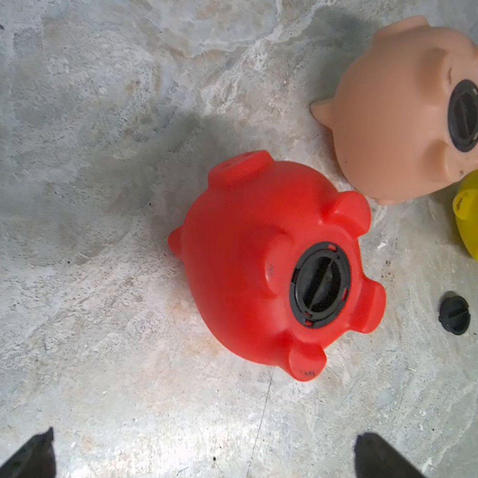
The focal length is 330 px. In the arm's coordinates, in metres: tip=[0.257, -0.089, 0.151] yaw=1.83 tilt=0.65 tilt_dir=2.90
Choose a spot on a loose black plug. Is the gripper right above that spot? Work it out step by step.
Loose black plug: at (452, 314)
Going straight down, the gripper lands at: (134, 355)
Gap right in the picture ~ 0.319 m
Gap up in the picture ~ 0.017 m
Picture right, in the arm's axes = (cos(yaw), sin(yaw)) = (cos(1.83), sin(1.83)) = (-0.256, 0.967)
Picture up, in the arm's axes = (-sin(yaw), cos(yaw)) = (-0.967, -0.256)
Move = gap right * picture right + gap up * picture up = 0.319 * (-0.256, 0.967) + 0.017 * (-0.967, -0.256) = (-0.098, 0.304) m
Target = tip + move = (0.257, -0.089) + (-0.098, 0.304) = (0.159, 0.215) m
Length of the move = sqrt((-0.098)**2 + 0.304**2) = 0.319 m
Lined up (within 0.02 m)? 0.319 >= 0.02, so no
